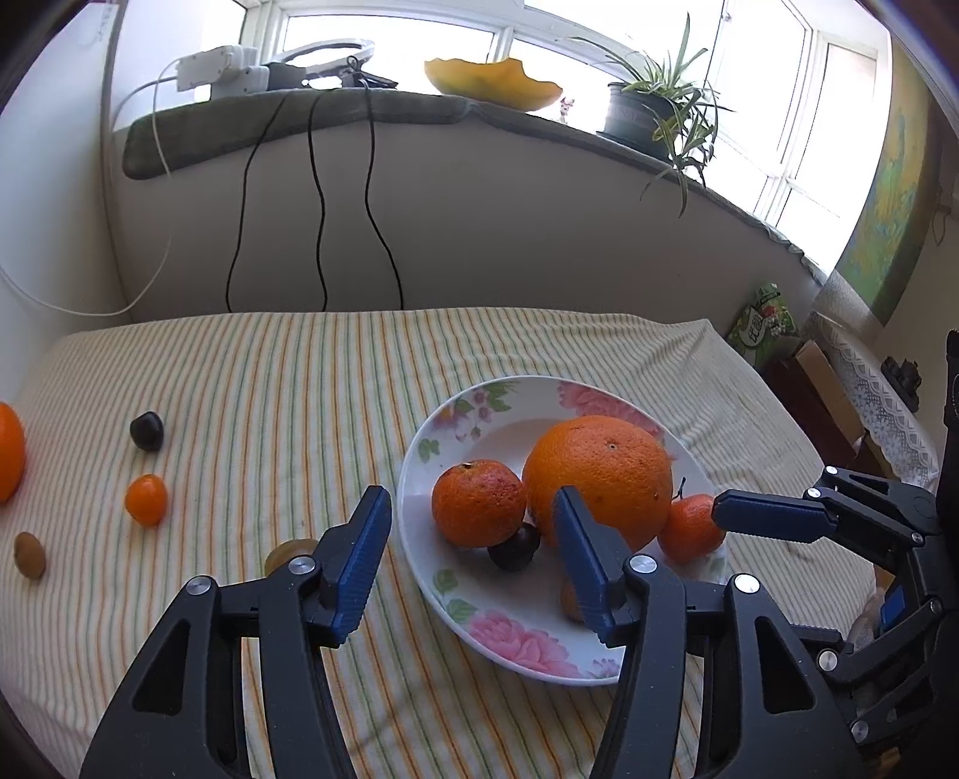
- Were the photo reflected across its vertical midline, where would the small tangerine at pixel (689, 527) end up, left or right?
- left
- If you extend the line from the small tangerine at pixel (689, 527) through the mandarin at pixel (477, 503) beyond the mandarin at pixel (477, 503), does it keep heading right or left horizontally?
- left
